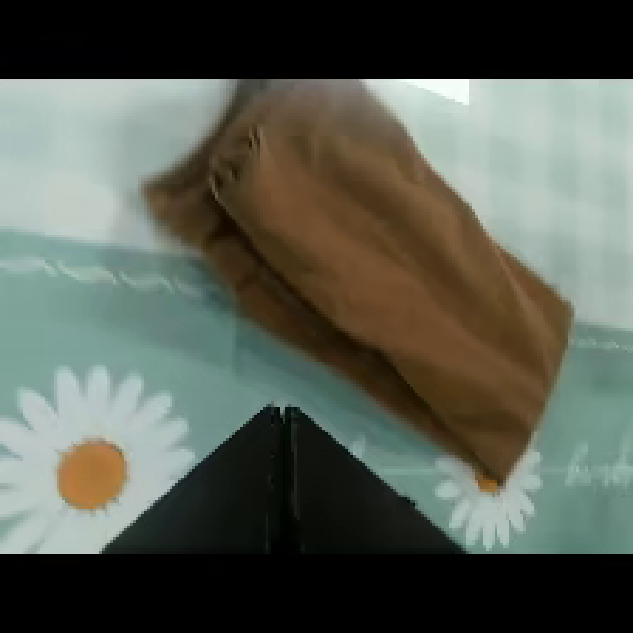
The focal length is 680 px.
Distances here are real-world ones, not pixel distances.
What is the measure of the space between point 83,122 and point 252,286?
0.140 metres

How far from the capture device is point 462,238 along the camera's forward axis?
1.675 feet

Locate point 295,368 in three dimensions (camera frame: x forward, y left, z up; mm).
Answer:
(444, 0, -27)

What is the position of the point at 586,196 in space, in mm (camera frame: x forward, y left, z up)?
(645, -277, 125)

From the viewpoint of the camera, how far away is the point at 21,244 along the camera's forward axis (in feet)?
1.190

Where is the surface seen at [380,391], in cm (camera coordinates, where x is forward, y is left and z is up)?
(48.0, -6.0, -4.5)

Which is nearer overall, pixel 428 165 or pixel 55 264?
pixel 55 264

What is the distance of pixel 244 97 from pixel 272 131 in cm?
3.9

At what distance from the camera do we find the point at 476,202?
0.561m

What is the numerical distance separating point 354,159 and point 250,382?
173mm

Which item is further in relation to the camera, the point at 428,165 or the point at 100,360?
the point at 428,165

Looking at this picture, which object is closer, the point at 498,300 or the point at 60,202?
the point at 60,202

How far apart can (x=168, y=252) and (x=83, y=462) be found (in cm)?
13.1

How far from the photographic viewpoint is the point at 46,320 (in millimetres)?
363

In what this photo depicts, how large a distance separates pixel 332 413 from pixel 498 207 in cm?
24.9

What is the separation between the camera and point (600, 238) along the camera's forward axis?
2.133 feet

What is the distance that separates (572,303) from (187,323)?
1.243 feet

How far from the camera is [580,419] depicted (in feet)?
1.986

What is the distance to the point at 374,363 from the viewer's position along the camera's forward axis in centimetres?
48.1

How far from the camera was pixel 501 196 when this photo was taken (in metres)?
0.580

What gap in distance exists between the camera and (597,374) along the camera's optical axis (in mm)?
626
